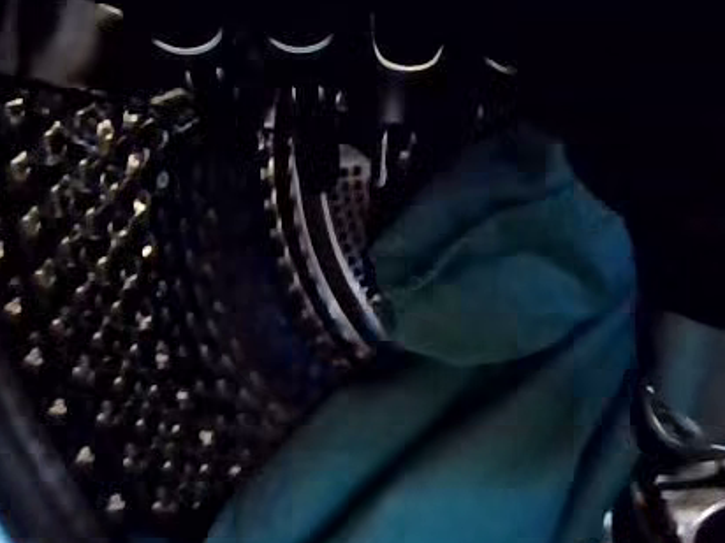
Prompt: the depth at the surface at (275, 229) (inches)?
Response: The depth is 19 in.

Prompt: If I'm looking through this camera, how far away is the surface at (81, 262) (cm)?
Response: 30 cm from the camera.

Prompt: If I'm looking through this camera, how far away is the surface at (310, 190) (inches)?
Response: About 20 in.

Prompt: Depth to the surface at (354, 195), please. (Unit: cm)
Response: Approximately 51 cm.

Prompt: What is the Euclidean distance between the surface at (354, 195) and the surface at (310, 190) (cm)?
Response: Close to 4 cm.

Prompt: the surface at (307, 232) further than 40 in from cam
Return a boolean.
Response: false

